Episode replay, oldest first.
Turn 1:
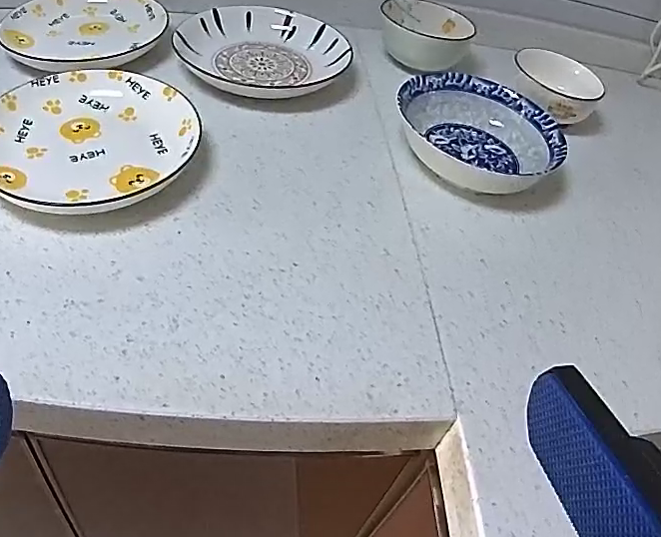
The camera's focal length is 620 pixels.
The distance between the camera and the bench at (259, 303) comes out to four hundred sixty-two millimetres.
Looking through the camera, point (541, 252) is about five hundred sixty-two millimetres away.
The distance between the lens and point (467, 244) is five hundred fifty millimetres.
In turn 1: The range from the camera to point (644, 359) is four hundred eighty-seven millimetres.
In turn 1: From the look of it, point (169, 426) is three hundred ninety millimetres from the camera.
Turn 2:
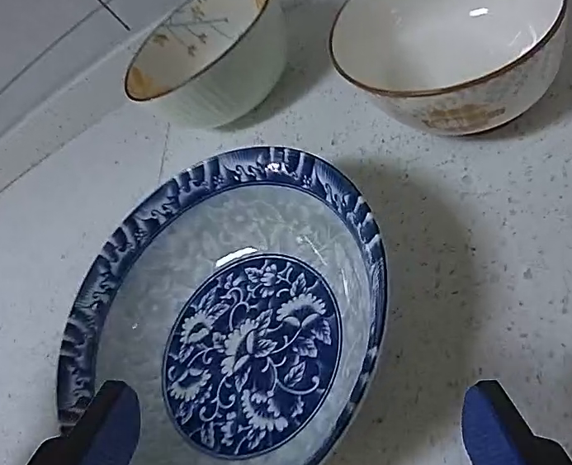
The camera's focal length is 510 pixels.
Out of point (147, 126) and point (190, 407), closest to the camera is point (190, 407).
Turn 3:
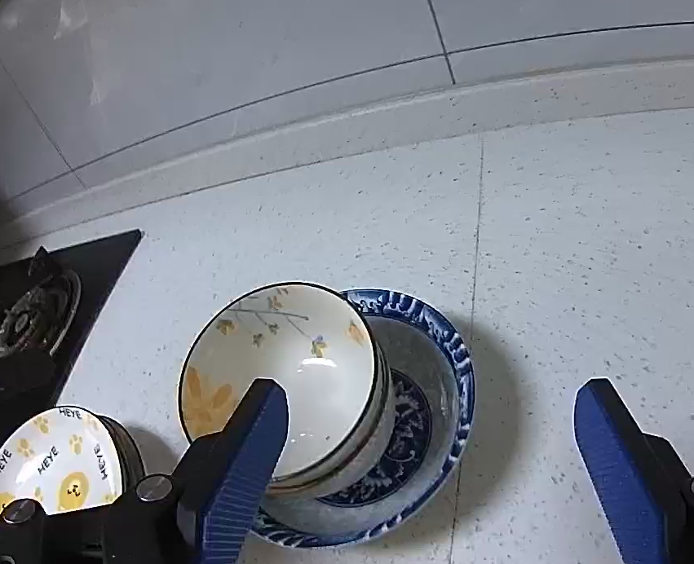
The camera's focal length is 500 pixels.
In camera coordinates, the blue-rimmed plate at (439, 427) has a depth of three hundred nine millimetres.
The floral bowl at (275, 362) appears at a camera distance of three hundred forty millimetres.
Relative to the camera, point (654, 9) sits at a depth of three hundred ninety-four millimetres.
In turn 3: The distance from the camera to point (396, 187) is five hundred thirty-one millimetres.
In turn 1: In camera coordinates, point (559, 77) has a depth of seven hundred fifty-two millimetres.
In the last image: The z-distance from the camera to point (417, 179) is five hundred thirty-one millimetres.
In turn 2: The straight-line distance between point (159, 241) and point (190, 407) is ninety-nine millimetres.
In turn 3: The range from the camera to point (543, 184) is four hundred fifty millimetres.
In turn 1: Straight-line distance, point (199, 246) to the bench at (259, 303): seventy-six millimetres.
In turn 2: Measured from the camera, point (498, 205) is two hundred twenty-five millimetres away.
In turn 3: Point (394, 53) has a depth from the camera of five hundred thirty-one millimetres.
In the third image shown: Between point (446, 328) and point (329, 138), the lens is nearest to point (446, 328).
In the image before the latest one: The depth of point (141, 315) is two hundred eighty-one millimetres.
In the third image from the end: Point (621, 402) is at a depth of four hundred fifty-one millimetres.
